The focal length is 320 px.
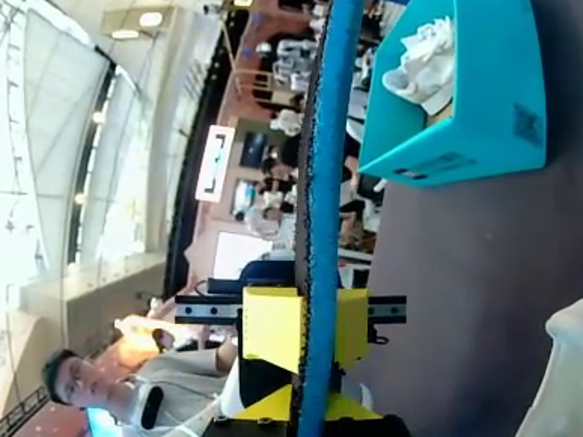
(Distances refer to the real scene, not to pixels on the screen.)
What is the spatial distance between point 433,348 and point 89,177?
248.26 inches

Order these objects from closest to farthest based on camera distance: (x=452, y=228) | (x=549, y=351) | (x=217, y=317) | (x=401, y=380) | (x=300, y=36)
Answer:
(x=217, y=317) < (x=549, y=351) < (x=452, y=228) < (x=401, y=380) < (x=300, y=36)

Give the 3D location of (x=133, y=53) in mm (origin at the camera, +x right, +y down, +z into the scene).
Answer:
(-3182, -3473, 5257)

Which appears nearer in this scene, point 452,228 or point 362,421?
point 362,421

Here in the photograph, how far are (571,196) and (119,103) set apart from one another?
6823mm

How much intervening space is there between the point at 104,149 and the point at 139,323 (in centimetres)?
337.3

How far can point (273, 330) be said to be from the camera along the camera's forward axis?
0.095m

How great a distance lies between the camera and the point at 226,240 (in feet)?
23.344

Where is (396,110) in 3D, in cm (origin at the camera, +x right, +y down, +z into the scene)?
(22.3, -24.1, 63.9)

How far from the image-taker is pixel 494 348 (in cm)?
30.6

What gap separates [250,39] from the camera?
20.852ft

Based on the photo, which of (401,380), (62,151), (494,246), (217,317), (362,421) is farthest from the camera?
(62,151)

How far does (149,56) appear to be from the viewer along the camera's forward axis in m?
5.600

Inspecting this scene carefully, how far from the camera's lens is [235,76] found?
22.860ft

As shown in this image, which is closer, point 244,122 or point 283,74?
point 283,74

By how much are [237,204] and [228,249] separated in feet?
3.472

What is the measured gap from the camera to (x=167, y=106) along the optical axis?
252.49 inches

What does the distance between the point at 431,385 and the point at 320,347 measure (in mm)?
474

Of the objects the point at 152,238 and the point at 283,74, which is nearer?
the point at 283,74

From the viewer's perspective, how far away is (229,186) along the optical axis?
729.2 centimetres

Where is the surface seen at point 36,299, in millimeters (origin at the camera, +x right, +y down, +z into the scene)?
(-4315, 1118, 3942)

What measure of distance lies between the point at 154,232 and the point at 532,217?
763.8 centimetres

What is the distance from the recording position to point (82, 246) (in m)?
5.101
